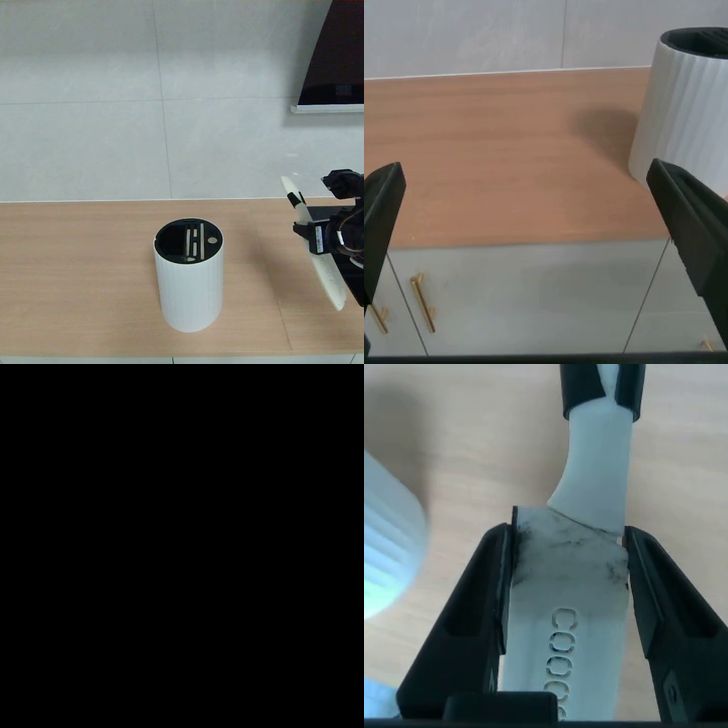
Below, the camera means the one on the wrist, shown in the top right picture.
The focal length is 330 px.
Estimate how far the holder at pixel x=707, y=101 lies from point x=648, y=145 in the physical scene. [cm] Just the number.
10.0
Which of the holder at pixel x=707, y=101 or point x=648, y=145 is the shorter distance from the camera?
holder at pixel x=707, y=101
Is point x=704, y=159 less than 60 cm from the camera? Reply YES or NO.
YES
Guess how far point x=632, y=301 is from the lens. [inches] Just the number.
22.9
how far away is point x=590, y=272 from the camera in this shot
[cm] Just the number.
50.4
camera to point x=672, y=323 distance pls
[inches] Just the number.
26.1
